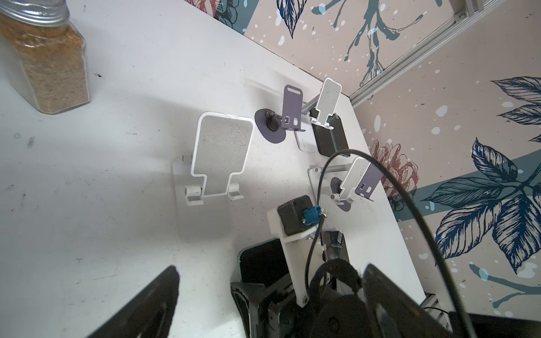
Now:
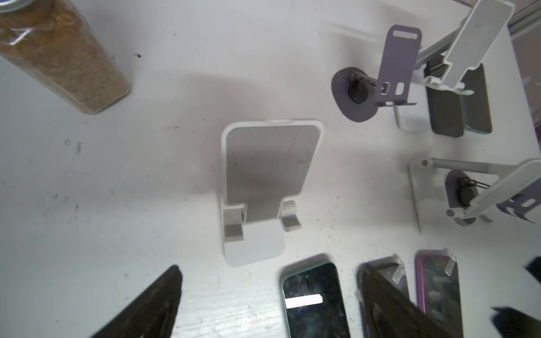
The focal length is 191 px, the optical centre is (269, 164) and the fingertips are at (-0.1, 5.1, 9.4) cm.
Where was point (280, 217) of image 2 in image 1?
[228, 192]
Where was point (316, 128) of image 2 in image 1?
[251, 123]
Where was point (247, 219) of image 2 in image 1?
[204, 192]
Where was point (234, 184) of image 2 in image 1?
[201, 156]
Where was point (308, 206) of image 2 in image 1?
[246, 198]
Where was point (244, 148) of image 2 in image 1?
[210, 129]
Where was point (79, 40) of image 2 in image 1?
[78, 53]
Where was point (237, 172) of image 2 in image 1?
[204, 146]
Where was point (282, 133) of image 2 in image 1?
[232, 123]
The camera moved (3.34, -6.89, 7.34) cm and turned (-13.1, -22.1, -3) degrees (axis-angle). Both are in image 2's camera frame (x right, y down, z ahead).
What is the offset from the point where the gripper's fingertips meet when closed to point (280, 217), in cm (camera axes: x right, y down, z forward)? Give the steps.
Same point in image 1: (228, 192)
Lens distortion: small
With the camera's turn undone = (228, 192) rotated by (13.1, 22.1, 3) degrees = (303, 147)
Parallax in y = 147 − 217 = -70 px
Pixels from centre = 147 − 164 = -17 px
Depth = (focal length × move down − pixels from centre × move ahead) / parallax = (191 × (-6.89) − (-17) × 7.34) / (-70) = (-1315.99 − (-124.78)) / (-70) = -1191.21 / (-70) = 17.0 cm
Right of the camera ≈ 1.0 cm
Down from the camera ≈ 4.5 cm
From the fingertips = (right, down, depth) − fingertips = (1.0, 4.5, 17.0) − (-0.1, 5.1, 9.4) = (1.1, -0.6, 7.6) cm
Would closing now pinch that exact spot? no
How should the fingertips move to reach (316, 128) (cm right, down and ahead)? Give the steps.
Same point in image 1: (251, 123)
Lens distortion: small
With the camera's turn undone = (251, 123) rotated by (13.1, 22.1, 3) degrees = (332, 72)
Parallax in y = 72 − 128 = -56 px
Pixels from centre = 72 − 164 = -92 px
Depth = (focal length × move down − pixels from centre × move ahead) / parallax = (191 × (-6.89) − (-92) × 7.34) / (-56) = (-1315.99 − (-675.28)) / (-56) = -640.71 / (-56) = 11.4 cm
Right of the camera = (x − centre x) × depth / focal length = (316 − 269) × 11.4 / 191 = 2.8 cm
Down from the camera = (y − centre y) × depth / focal length = (128 − 164) × 11.4 / 191 = -2.1 cm
From the fingertips = (right, down, depth) − fingertips = (2.8, -2.1, 11.4) − (-0.1, 5.1, 9.4) = (2.9, -7.2, 2.0) cm
Would closing now pinch that exact spot? no
